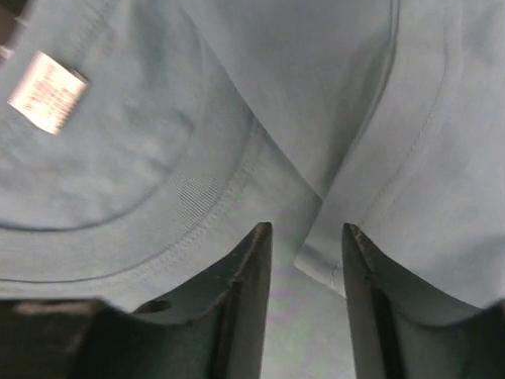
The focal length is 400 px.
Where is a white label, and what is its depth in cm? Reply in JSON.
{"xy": [46, 96], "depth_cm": 15.3}
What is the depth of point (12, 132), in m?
0.16
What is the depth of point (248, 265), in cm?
10.2
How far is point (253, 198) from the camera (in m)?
0.17
